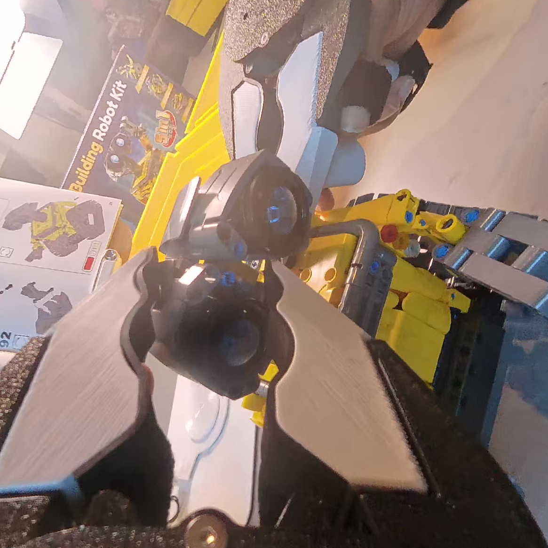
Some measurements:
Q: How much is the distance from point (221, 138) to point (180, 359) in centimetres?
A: Roughly 45 cm.
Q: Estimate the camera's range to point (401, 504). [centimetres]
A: Roughly 6 cm.
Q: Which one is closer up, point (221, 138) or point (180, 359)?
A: Point (180, 359).
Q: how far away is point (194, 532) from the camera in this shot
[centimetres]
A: Roughly 5 cm.
